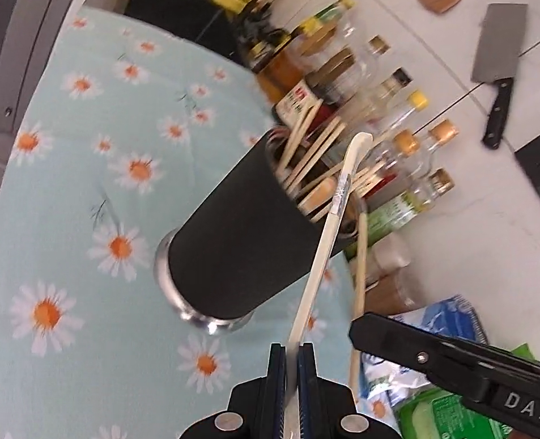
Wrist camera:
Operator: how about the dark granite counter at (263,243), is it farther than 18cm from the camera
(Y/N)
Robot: This photo doesn't show any dark granite counter.
Operator: The big knife at (496,58) from pixel (419,292), distance (cm)? Tell me briefly.
Robot: Best guess: 40.8cm.
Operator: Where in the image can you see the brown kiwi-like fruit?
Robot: I can't tell, because I don't see any brown kiwi-like fruit.
